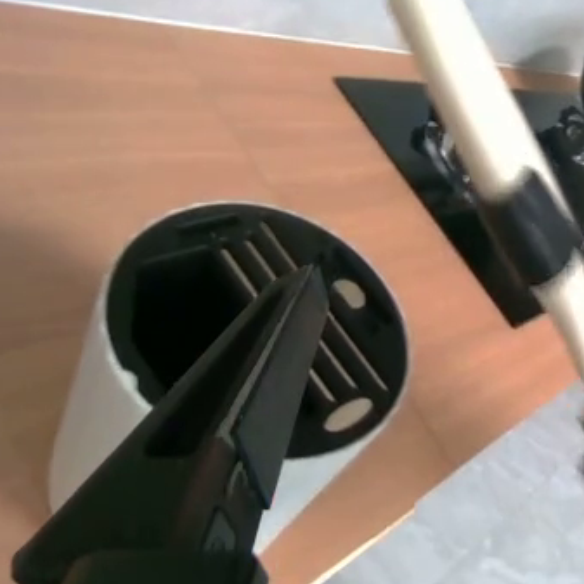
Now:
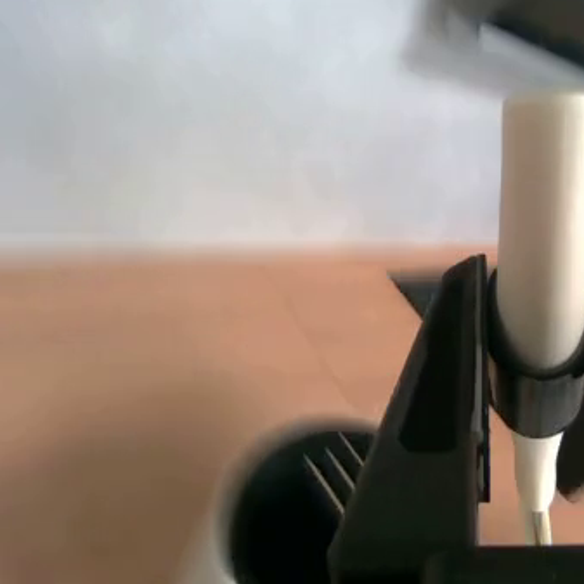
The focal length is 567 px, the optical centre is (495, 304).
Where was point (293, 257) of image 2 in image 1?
[215, 39]
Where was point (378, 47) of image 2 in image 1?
out of view
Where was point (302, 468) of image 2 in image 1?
[212, 256]
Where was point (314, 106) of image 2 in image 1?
out of view
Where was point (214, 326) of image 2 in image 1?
[115, 108]
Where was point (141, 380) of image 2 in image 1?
[22, 160]
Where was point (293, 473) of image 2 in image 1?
[200, 261]
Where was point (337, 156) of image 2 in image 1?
out of view
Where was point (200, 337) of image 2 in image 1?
[97, 118]
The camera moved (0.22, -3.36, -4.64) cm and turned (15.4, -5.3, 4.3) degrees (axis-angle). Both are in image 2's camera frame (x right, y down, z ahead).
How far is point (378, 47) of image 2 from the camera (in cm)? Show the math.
Same point in image 1: out of view, so can't triangulate
Depth ≈ 67.4 cm
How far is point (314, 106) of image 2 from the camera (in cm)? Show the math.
Same point in image 1: out of view, so can't triangulate
Depth ≈ 67.7 cm
